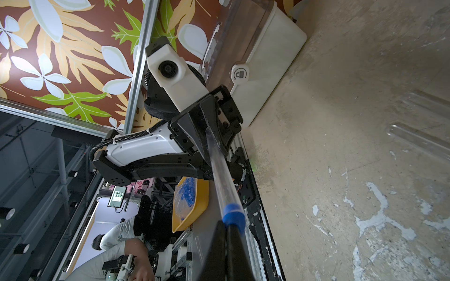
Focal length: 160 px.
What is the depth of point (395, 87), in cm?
23.7
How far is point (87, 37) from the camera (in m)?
0.486
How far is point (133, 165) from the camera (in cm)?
41.8
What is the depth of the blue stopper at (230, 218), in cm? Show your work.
Real span: about 1.3 cm
Endpoints: (222, 217), (245, 220)
Span in the image = sqrt((245 - 222)^2 + (220 - 217)^2) = 23 px
Distance from the camera = focal length * real span / span in the image = 160 * 1.3 / 23 = 9.0 cm
